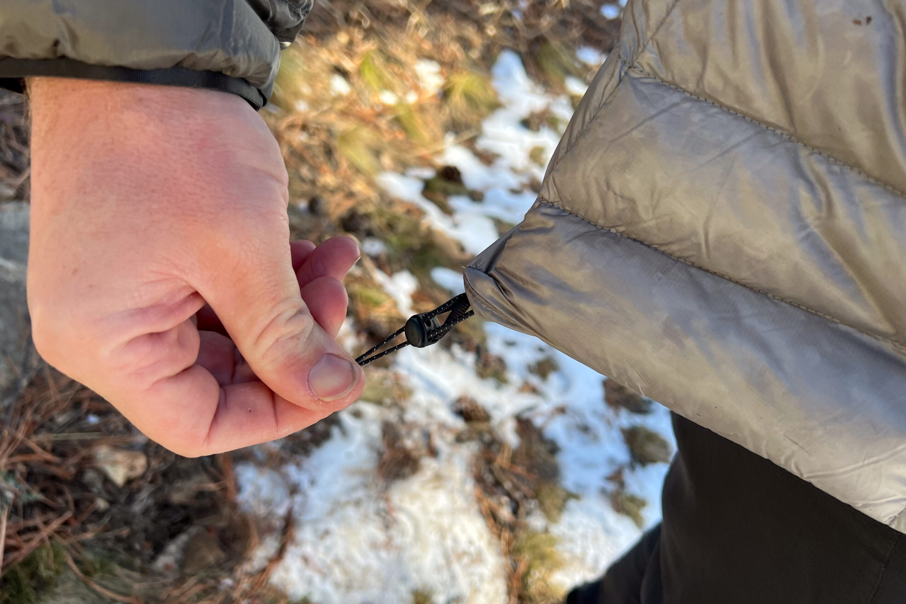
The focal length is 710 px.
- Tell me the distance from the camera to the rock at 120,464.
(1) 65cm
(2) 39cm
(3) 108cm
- 1
